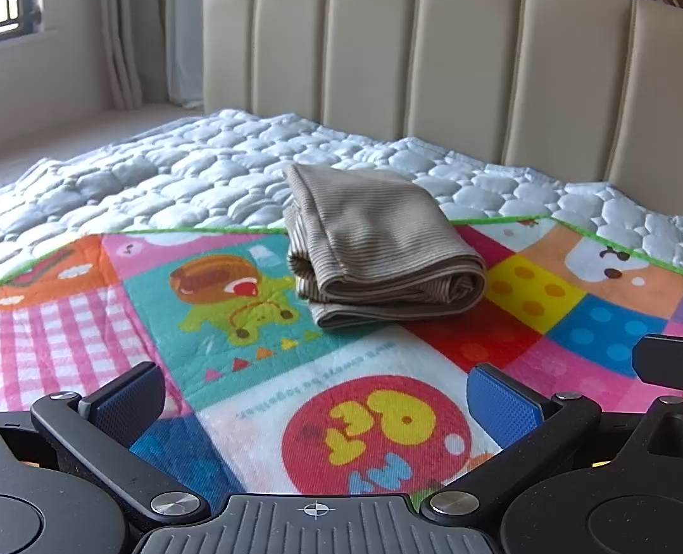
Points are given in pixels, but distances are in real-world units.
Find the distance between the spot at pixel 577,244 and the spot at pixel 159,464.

505 mm

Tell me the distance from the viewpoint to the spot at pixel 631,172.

654 mm

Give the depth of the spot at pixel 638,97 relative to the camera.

597 mm

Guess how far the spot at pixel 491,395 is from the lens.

138 mm

